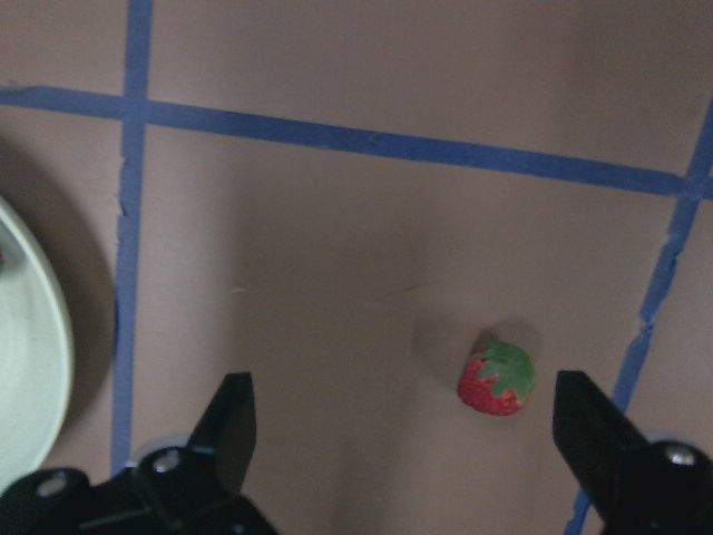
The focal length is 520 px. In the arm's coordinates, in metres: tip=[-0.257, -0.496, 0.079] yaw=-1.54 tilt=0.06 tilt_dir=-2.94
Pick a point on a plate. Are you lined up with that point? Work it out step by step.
Plate: at (36, 333)
Going straight down, the gripper lands at: (392, 304)
Gap right in the picture ≈ -0.162 m
Gap up in the picture ≈ -0.009 m
Picture right, in the arm's axes = (cos(yaw), sin(yaw)) = (cos(-1.54), sin(-1.54)) = (0.031, -1.000)
Picture up, in the arm's axes = (-sin(yaw), cos(yaw)) = (1.000, 0.031)
Move = gap right × picture right + gap up × picture up = -0.162 × (0.031, -1.000) + (-0.009) × (1.000, 0.031) = (-0.014, 0.162) m
Target = tip + move = (-0.257, -0.496) + (-0.014, 0.162) = (-0.271, -0.334) m
Distance to move = √((-0.014)² + 0.162²) = 0.163 m
Lined up (within 0.02 m)? 0.163 ≥ 0.02, so no
